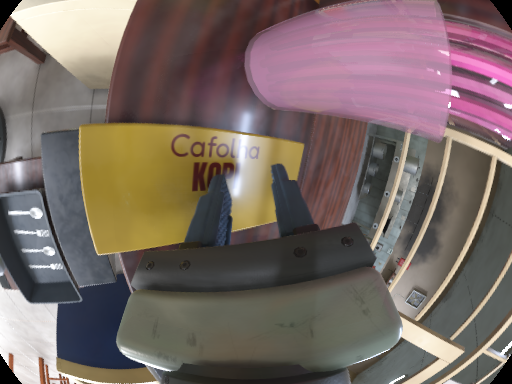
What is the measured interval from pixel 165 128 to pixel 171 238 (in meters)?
0.090

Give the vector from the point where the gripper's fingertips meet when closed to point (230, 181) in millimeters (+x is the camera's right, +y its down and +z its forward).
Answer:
(-18, -2, 8)

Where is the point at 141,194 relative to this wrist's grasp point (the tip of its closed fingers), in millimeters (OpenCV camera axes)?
(-78, 9, -39)

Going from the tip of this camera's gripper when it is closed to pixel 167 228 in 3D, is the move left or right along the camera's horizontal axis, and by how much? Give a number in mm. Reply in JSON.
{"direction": "left", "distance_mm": 68}

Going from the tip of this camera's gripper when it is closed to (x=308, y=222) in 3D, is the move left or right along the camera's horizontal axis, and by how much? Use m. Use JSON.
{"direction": "right", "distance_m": 0.030}

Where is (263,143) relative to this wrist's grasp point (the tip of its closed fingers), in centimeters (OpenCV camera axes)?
(1.2, -3.9, 1.6)

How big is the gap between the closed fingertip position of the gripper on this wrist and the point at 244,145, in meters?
0.034

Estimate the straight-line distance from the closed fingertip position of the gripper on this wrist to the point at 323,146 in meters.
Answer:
0.154

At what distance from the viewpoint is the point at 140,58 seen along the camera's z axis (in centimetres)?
8.4

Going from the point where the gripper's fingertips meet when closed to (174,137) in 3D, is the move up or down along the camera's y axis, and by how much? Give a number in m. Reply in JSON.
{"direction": "up", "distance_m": 0.032}

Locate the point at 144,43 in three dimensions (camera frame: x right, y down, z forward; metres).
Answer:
(-0.078, -0.103, 0.080)

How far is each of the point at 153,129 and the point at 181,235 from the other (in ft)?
0.297

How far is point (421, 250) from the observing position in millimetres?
2442

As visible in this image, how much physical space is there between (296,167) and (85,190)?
0.209m

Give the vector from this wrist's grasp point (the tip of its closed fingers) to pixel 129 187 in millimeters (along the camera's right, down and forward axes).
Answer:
(-84, 4, -46)

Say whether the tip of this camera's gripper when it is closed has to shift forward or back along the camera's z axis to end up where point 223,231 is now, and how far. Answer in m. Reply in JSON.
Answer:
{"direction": "back", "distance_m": 0.037}

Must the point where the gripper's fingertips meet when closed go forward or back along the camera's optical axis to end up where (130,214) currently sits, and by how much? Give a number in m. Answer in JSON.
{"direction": "back", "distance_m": 0.041}

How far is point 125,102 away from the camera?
3.58 inches

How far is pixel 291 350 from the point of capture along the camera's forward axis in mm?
32

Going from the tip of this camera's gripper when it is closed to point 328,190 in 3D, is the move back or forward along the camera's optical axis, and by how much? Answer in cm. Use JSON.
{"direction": "forward", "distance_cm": 15.2}
